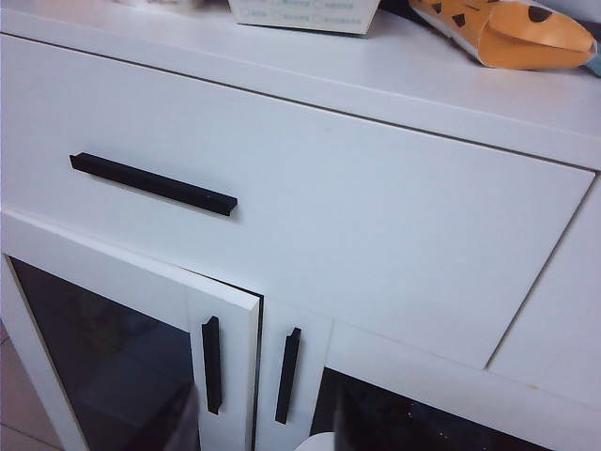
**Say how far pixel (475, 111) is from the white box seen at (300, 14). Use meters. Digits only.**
0.167

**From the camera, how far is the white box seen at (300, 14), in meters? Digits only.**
0.336

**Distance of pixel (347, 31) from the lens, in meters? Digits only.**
0.345

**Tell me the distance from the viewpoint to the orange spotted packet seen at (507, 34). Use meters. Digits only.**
0.300

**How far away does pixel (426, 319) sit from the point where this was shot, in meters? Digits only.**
0.345

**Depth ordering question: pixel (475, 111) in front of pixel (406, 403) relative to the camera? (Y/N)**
Y.

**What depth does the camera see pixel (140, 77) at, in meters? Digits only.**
0.310

